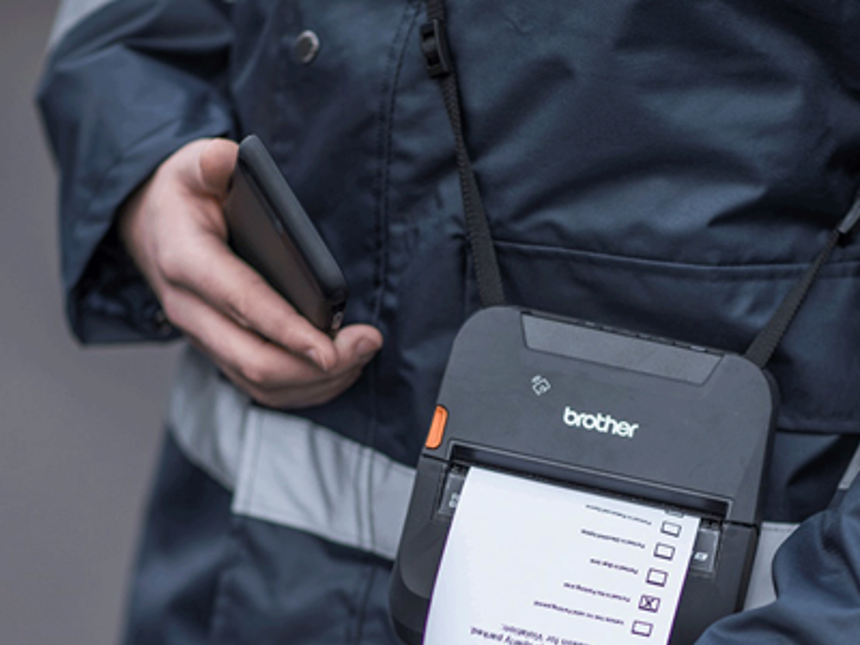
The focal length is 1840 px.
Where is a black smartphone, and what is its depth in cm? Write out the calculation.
Location: (282, 239)
Edge pixels: (237, 153), (334, 330)
Apparent size = sqrt((334 - 237)**2 + (330 - 153)**2) = 202 px
Real size ~ 9.0 cm
Distance from the camera = focal length * real size / apparent size = 1840 * 9.0 / 202 = 82.0 cm
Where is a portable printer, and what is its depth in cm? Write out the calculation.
Location: (596, 443)
Edge pixels: (428, 435), (764, 452)
Apparent size = sqrt((764 - 428)**2 + (452 - 435)**2) = 336 px
Real size ~ 14.4 cm
Distance from the camera = focal length * real size / apparent size = 1840 * 14.4 / 336 = 78.9 cm
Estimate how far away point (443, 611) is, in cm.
78.9
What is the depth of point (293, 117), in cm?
86.6
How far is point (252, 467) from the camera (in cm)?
90.0
